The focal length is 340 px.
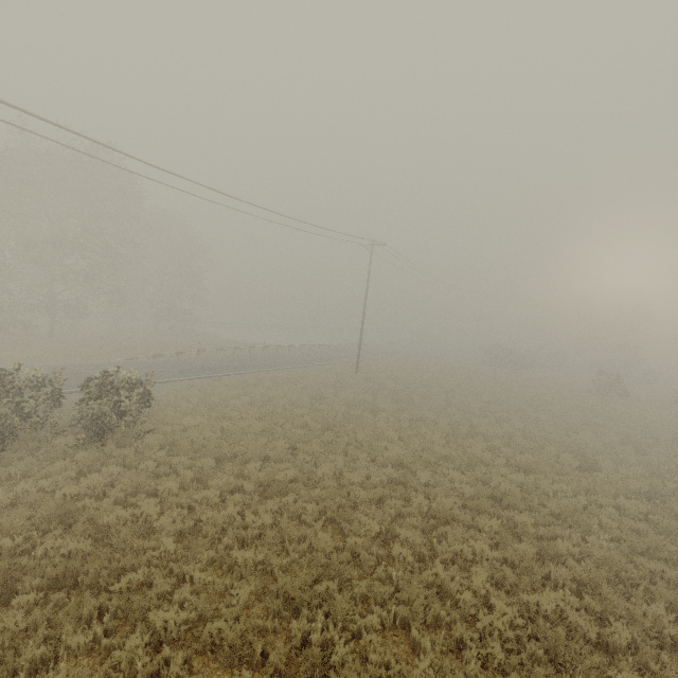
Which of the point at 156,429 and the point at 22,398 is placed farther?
the point at 156,429

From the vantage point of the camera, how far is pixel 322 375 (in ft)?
94.1

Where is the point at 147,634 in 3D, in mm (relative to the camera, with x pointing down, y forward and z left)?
(5082, 5840, 3294)

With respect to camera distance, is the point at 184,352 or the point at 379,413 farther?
the point at 184,352

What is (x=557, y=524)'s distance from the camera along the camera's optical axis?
1037cm

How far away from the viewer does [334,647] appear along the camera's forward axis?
5.61 meters

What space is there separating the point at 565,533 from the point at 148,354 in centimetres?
3212

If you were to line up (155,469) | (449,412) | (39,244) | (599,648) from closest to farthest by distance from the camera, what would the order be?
(599,648), (155,469), (449,412), (39,244)

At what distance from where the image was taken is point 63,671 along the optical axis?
4711mm

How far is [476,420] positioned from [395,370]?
16533 millimetres

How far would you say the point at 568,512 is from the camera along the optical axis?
34.9 feet

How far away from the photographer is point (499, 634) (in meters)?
6.68

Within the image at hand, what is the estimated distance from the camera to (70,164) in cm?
2738

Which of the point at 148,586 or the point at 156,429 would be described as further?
the point at 156,429

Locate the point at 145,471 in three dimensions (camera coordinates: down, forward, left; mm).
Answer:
(4256, 10852, 6189)

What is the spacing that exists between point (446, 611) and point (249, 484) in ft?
19.8

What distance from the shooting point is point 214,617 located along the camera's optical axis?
6320mm

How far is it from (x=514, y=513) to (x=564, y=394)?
83.0 ft

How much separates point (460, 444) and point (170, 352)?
86.7 feet

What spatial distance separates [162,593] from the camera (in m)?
6.53

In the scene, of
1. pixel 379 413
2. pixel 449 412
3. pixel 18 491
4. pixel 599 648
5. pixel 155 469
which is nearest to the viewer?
pixel 599 648

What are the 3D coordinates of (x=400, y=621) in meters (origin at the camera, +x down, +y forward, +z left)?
(5.48, 6.58, -1.20)
